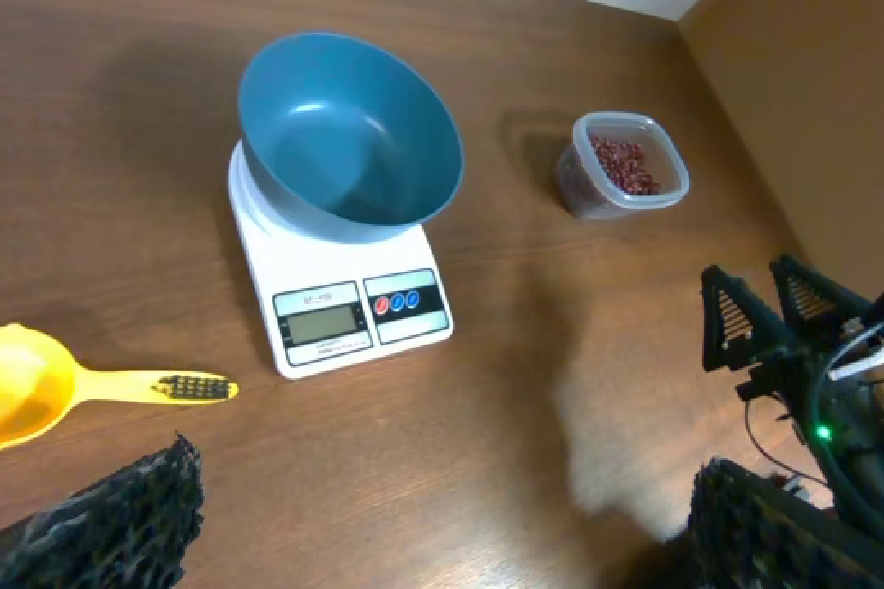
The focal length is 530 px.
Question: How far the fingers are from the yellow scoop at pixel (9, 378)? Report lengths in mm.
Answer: I estimate 334mm.

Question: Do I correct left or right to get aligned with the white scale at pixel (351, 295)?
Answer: Left, as far as I can tell.

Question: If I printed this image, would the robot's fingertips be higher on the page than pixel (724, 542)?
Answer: Yes.

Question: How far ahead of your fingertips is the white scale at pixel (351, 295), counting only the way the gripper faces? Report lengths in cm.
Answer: Approximately 30.5cm.

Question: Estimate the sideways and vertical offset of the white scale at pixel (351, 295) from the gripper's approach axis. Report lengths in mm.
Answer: The gripper should go 83mm left and 112mm down.

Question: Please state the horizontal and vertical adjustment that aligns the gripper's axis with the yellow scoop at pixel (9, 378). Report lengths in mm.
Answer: It's 260mm left and 106mm down.

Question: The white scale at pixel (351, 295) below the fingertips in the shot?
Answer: No.

